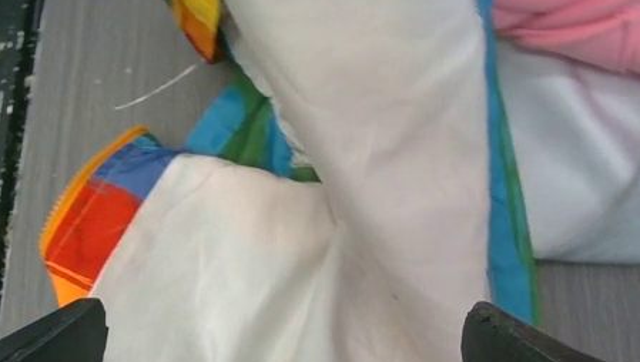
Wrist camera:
Q: How distant is point [184, 114] from point [629, 140] (m)? Format: JSON
A: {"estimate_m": 0.315}
Q: Using depth, how far is point [27, 290] from point [315, 317] (m)? Format: JSON
A: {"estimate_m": 0.214}
Q: What is the direct line distance between point [555, 349] and point [123, 81] (m)? Format: JSON
A: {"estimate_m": 0.405}
Q: closest to cam between point [27, 290] and point [555, 349]? Format: JSON
A: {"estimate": "point [555, 349]"}
Q: What is the distance between the camera and point [394, 228] (m)? Format: JSON
A: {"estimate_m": 0.214}
Q: Please compare point [629, 140] and point [315, 317] and say which is nearer to the camera. Format: JSON
A: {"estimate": "point [315, 317]"}
Q: Find the depth of point [184, 114]. (Unit: m) Format: JSON
A: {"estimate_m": 0.449}
